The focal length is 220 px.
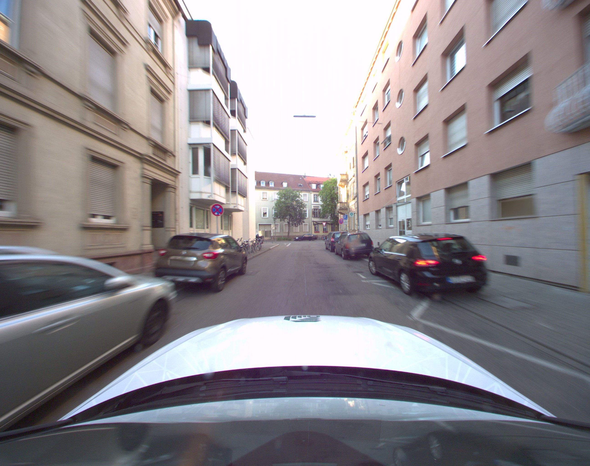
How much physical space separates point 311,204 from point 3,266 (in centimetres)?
5525

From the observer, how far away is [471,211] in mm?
7626

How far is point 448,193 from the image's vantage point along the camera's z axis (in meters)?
9.06

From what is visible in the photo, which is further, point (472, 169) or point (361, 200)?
point (361, 200)

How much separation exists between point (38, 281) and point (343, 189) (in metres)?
29.9

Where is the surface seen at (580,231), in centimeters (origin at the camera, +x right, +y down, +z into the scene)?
(592, -1, 464)

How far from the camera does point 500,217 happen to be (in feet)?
21.2

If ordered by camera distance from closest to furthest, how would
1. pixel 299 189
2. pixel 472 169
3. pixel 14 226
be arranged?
pixel 14 226, pixel 472 169, pixel 299 189

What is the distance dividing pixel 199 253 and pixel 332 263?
680 cm

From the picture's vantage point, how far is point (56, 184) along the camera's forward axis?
17.6ft

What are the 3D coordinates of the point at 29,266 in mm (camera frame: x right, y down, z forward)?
(-2242, 282, 1835)

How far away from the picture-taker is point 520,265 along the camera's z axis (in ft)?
19.4

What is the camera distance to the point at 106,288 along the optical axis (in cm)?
251

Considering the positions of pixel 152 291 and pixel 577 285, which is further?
pixel 577 285

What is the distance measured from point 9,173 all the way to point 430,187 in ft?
43.3

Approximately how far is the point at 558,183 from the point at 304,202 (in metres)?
51.1

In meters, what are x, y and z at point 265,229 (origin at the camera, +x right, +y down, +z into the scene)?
(-8.04, -0.62, 52.35)

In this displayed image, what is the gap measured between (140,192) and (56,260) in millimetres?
7305

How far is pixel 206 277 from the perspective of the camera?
572 centimetres

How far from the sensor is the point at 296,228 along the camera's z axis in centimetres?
5468

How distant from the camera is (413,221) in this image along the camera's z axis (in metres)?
11.6

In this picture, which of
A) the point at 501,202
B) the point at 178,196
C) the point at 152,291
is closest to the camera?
the point at 152,291

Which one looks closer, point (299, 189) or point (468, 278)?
point (468, 278)
